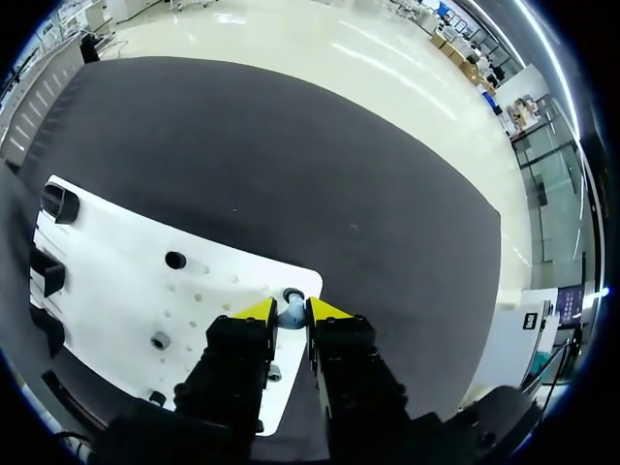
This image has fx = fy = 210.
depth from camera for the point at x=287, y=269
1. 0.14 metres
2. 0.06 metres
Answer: 1
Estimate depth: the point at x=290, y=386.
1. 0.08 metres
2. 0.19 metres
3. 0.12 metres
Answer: 3
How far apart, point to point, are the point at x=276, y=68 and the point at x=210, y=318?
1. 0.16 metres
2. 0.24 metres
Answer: 2
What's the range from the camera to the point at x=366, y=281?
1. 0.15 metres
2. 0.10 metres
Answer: 1
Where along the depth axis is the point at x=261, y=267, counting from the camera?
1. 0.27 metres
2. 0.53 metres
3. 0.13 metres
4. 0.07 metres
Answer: 3
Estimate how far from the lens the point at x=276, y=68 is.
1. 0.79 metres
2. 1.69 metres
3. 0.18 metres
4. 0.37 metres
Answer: 3
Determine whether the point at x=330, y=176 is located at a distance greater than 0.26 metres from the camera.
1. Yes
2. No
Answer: 2
